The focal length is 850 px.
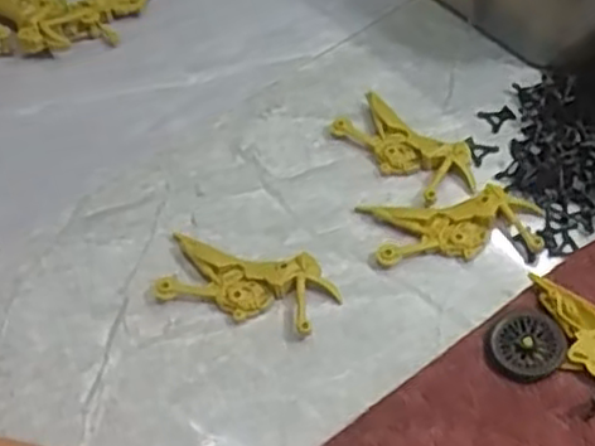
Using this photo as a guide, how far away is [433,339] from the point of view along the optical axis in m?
0.45

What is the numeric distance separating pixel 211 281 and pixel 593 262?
212 mm

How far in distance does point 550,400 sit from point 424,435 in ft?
0.21

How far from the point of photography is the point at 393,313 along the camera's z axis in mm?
468

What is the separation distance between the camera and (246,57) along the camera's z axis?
0.62 m

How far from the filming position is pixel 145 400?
0.45 m

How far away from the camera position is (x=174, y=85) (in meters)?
0.61

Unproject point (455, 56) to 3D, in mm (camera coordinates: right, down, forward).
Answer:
(112, -119, 603)

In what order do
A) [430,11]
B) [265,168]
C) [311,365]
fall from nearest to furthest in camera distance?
1. [311,365]
2. [265,168]
3. [430,11]

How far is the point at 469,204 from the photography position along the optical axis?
0.50 m

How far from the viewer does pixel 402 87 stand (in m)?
0.58

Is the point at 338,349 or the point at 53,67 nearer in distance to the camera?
the point at 338,349

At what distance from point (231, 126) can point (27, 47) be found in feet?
0.60

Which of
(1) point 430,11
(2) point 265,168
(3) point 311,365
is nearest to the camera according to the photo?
(3) point 311,365

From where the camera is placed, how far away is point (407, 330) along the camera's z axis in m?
0.46

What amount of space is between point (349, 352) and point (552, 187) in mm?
162

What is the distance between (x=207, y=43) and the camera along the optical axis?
2.082 ft

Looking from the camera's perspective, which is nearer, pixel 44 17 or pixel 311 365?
pixel 311 365

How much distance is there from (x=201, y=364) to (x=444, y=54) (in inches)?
11.44

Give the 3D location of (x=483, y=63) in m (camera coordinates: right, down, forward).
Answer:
(0.131, -0.112, 0.597)

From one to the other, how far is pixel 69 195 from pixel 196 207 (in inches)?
3.27

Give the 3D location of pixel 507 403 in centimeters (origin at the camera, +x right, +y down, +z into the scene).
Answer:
(10.3, 8.9, 41.6)

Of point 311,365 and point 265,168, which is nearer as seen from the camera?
point 311,365
